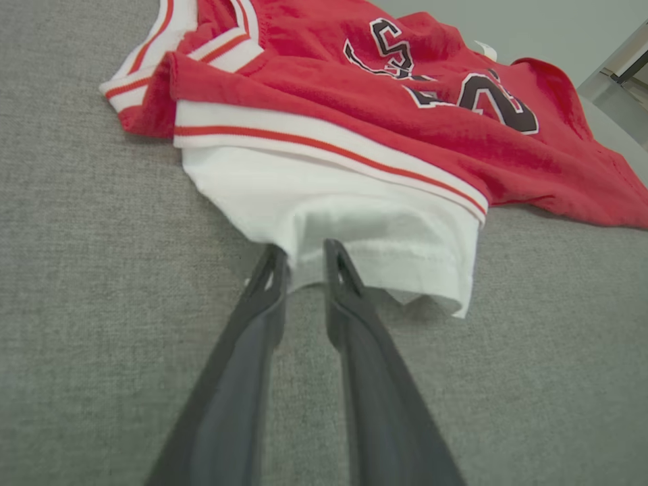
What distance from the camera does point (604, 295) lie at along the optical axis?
0.215 m

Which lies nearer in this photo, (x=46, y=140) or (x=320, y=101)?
(x=46, y=140)

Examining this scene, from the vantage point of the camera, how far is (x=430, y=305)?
15.1cm

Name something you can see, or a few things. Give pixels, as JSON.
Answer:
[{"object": "white sleeve", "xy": [349, 203]}]

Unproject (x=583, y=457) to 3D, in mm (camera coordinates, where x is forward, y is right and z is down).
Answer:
(152, 116, 96)

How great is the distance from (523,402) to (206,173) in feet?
0.552

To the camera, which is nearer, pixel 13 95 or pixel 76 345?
pixel 76 345

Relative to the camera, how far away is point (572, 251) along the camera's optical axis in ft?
0.729

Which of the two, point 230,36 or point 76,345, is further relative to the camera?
point 230,36

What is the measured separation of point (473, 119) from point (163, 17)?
0.634ft

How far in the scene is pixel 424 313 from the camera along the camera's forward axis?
0.483ft

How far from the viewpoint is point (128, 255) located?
10.6cm

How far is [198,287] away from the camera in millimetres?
111

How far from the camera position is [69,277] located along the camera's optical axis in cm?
9.5

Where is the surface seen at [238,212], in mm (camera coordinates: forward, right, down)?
(119, -32, -11)

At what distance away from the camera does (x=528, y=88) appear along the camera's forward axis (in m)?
0.328

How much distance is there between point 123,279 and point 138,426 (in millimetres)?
44
